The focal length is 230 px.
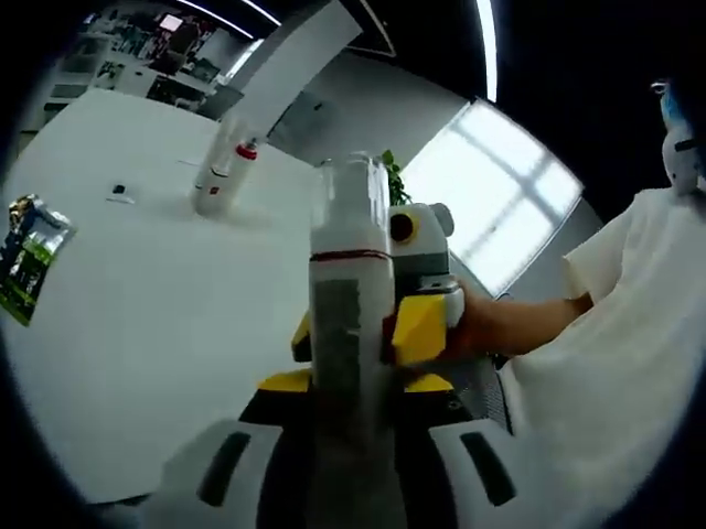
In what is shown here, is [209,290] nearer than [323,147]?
Yes

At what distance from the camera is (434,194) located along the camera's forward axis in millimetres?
2405

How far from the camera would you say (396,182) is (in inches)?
43.21

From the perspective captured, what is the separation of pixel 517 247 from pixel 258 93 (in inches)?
133.59

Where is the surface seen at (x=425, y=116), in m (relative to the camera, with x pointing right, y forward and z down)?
(0.836, 2.344, -1.821)

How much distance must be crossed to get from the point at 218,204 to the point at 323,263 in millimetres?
372

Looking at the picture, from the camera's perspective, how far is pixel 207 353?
0.193 m

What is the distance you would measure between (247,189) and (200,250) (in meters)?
0.317

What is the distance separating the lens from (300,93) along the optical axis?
300.2 centimetres

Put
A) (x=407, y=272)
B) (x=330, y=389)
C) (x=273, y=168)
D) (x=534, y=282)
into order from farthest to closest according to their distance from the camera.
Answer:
1. (x=534, y=282)
2. (x=273, y=168)
3. (x=407, y=272)
4. (x=330, y=389)

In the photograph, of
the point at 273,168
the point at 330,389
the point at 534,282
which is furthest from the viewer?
the point at 534,282

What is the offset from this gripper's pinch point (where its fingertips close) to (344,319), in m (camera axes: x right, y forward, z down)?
(-0.002, -0.044, -0.031)

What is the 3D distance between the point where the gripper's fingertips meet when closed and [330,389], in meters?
0.049

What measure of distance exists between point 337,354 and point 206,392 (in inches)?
7.08

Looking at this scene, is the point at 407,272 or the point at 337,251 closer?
the point at 337,251

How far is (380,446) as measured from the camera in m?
0.070

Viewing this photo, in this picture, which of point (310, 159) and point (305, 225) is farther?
point (310, 159)

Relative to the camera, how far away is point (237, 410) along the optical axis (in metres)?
0.170

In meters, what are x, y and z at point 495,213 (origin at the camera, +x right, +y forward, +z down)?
(1.485, 2.133, -0.553)

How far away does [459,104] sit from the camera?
85.11 inches

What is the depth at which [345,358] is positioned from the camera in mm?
78

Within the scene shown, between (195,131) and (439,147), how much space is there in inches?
99.04

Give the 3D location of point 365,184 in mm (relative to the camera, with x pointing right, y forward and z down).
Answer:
(3, 84, -30)

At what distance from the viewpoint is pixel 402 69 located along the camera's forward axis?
7.841 ft

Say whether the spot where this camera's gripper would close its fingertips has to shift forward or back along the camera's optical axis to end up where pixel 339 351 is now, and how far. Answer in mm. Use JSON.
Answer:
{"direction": "back", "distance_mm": 45}

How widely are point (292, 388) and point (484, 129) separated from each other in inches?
118.89

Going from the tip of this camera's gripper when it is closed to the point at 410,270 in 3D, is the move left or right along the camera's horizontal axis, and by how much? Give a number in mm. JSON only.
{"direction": "right", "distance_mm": 47}
